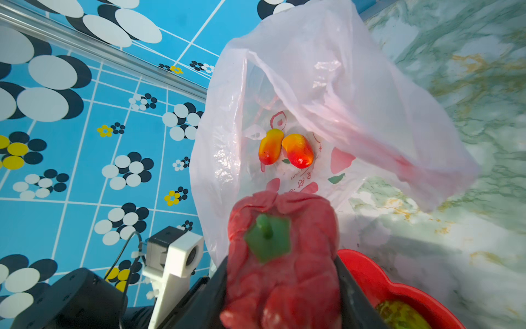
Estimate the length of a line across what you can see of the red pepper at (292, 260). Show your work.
Actual size ≈ 4.4 cm
Endpoints: (228, 260), (333, 260)
Size in the image = 333 - 228 = 105 px
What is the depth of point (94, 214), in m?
0.49
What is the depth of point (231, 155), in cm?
23.5
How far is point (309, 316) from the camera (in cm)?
6.4
